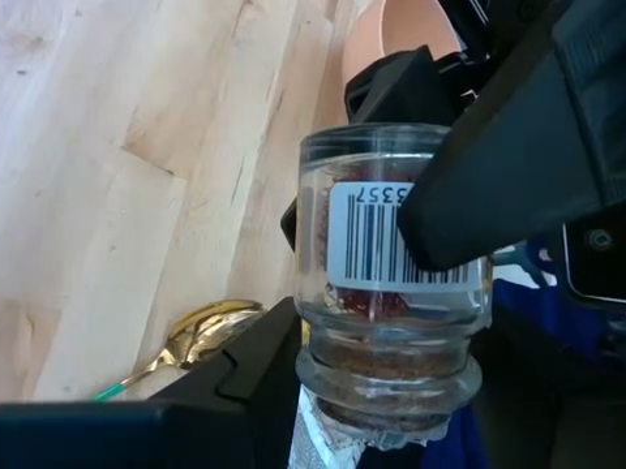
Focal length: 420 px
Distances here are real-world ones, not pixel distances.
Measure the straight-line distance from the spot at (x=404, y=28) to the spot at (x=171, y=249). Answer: About 0.300m, straight-line.
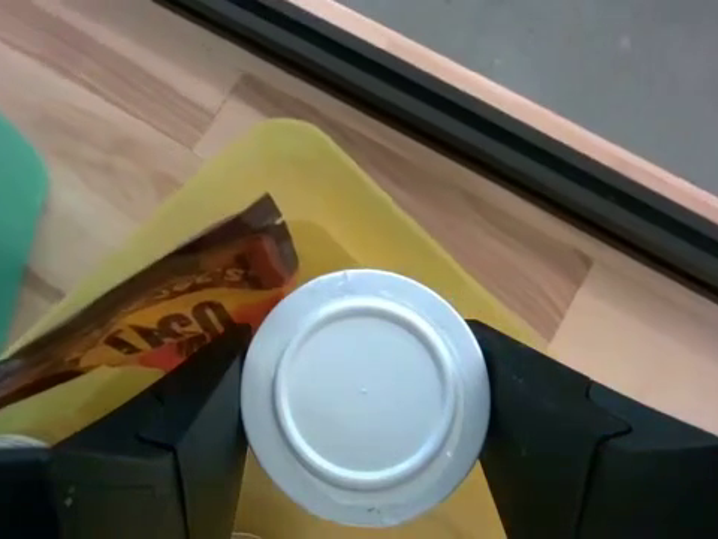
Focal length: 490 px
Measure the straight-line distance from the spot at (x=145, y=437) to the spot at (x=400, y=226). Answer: About 0.162m, straight-line.
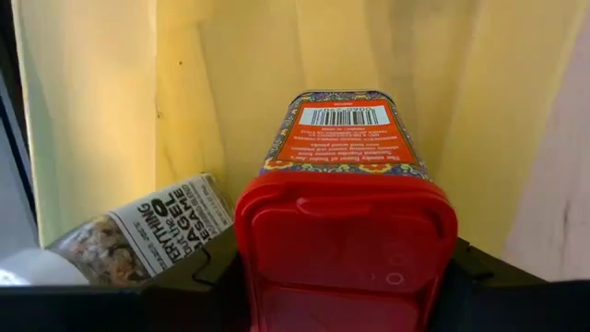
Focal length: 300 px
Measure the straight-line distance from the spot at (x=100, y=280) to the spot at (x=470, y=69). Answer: About 0.172m, straight-line.
